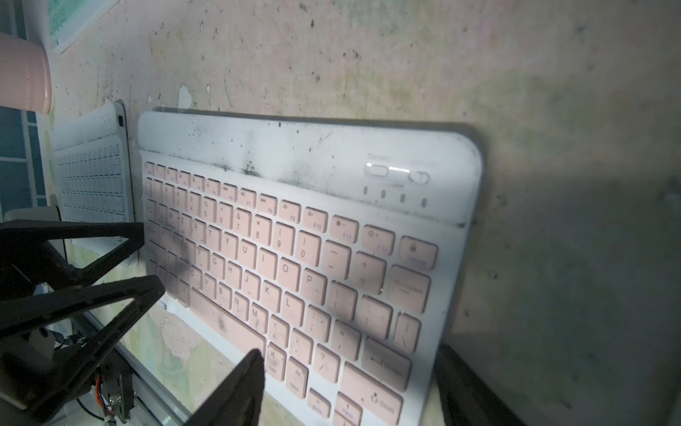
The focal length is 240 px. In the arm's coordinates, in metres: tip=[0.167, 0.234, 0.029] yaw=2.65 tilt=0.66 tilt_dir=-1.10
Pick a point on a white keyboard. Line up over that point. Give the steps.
White keyboard: at (306, 224)
Going straight down, the gripper lands at: (359, 341)
Error right in the image ≈ -0.029 m
Error up in the image ≈ 0.047 m
Image right, in the arm's axes = (cos(yaw), sin(yaw)) = (cos(2.65), sin(2.65)) = (-0.882, 0.472)
Image up, in the arm's axes = (-sin(yaw), cos(yaw)) = (-0.472, -0.882)
Move = error right × image right + error up × image up = -0.029 × (-0.882, 0.472) + 0.047 × (-0.472, -0.882) = (0.003, -0.055) m
New position = tip + move = (0.167, 0.234) + (0.003, -0.055) = (0.170, 0.179) m
Distance to move = √(0.003² + (-0.055)²) = 0.055 m
Lined up before the move (within 0.02 m)? 0.055 ≥ 0.02, so no
